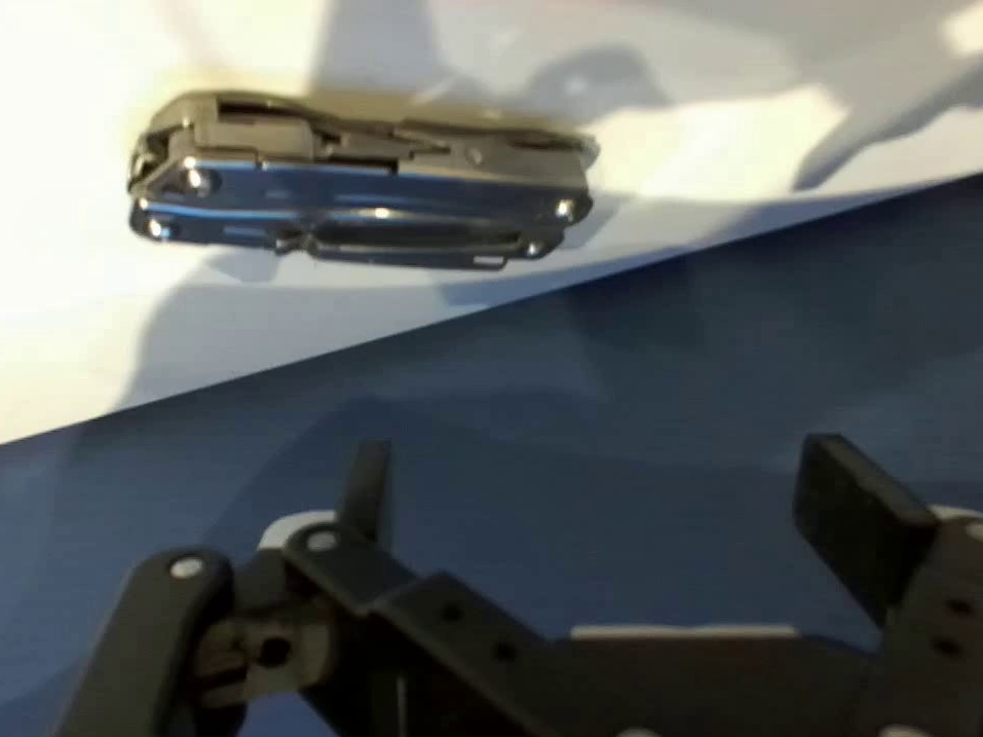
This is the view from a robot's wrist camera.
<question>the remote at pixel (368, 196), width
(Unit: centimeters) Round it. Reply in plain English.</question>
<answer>The remote at pixel (368, 196) is roughly 4 centimeters across.</answer>
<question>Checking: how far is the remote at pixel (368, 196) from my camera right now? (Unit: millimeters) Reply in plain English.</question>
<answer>Relative to the camera, the remote at pixel (368, 196) sits at a depth of 156 millimeters.</answer>
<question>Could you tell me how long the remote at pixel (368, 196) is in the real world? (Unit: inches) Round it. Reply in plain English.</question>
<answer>The length of the remote at pixel (368, 196) is about 4 inches.</answer>
